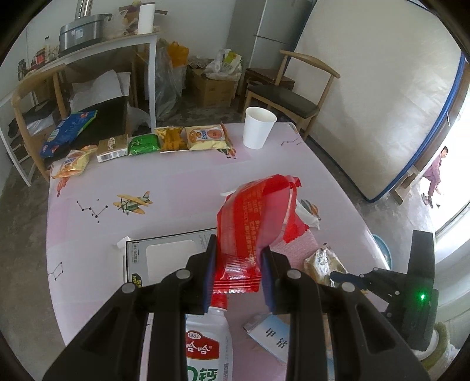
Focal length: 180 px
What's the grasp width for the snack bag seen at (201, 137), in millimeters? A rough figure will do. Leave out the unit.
83
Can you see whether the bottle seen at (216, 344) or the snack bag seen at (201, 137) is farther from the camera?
snack bag
